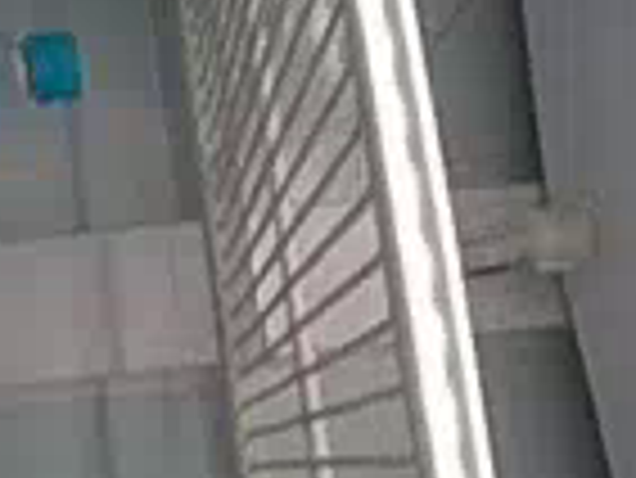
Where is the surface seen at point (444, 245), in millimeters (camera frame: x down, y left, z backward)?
(2, -27, -231)

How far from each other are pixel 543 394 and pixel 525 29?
0.706 feet

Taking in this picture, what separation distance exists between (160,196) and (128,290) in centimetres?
6.6

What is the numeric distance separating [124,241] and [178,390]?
0.09 metres

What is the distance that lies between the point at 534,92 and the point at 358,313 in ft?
0.58

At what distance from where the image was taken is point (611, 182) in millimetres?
541

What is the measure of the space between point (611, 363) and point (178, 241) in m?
0.24

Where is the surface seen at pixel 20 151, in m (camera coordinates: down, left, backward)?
(-0.054, 0.179, -0.573)

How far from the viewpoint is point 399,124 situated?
0.773 feet

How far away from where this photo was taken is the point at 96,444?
0.54 metres

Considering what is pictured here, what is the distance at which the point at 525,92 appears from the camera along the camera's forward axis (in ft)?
2.05

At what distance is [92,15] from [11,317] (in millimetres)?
196

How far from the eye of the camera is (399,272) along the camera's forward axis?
0.748ft

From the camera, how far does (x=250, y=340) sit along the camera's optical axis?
0.52 m

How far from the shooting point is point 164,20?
606 mm

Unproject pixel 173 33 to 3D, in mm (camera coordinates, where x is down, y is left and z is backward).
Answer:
(-126, 90, -605)

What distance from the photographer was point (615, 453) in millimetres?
555

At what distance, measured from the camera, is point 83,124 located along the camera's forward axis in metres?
0.58
